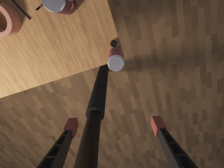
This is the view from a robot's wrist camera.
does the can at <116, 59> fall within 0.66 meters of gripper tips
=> yep
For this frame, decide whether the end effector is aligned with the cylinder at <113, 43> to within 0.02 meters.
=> nope
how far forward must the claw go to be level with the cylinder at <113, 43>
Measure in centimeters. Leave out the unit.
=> 38.3
